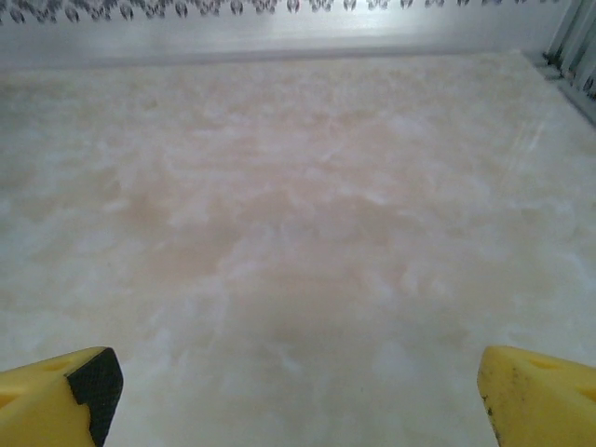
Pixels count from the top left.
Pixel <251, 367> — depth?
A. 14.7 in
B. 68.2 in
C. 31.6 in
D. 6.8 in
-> D
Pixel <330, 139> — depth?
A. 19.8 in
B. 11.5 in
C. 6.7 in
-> B
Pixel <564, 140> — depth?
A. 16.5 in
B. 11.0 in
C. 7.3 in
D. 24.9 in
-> B
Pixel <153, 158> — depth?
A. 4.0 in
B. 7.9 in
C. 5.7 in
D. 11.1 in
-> D
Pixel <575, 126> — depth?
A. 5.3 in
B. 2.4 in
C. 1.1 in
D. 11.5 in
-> D
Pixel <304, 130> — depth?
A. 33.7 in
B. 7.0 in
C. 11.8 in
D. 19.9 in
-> C
